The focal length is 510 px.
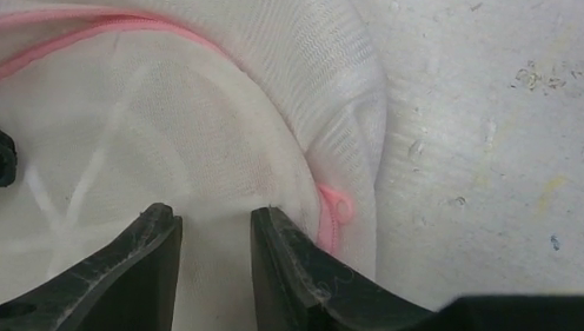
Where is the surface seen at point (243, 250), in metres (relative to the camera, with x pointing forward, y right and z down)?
(0.154, -0.015, 0.025)

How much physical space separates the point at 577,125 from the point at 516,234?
38 millimetres

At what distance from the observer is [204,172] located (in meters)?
0.16

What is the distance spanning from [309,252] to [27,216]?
4.57 inches

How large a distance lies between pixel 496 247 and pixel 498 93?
4.9 centimetres

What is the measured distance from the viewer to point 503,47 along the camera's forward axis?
0.17 meters

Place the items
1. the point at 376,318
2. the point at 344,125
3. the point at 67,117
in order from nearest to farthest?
the point at 376,318
the point at 344,125
the point at 67,117

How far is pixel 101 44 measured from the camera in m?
0.17

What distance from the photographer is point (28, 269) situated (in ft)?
0.56

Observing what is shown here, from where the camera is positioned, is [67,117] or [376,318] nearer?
[376,318]

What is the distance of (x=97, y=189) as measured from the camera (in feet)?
0.54

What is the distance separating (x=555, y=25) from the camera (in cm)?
17.1

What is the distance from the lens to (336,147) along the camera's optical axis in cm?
14.6

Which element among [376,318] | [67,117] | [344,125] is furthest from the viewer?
[67,117]

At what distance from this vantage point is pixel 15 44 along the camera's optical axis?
0.17m

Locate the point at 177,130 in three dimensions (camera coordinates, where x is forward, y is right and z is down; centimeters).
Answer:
(15.8, -3.6, -1.1)

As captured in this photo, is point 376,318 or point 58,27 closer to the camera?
point 376,318

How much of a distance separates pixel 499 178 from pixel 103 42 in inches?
5.35

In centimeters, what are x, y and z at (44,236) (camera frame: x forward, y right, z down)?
(16.8, -8.6, 2.5)

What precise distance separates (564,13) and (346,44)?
0.248ft

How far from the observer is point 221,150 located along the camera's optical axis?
155 millimetres

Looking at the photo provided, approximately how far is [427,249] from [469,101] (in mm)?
49

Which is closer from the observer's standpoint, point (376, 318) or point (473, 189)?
point (376, 318)
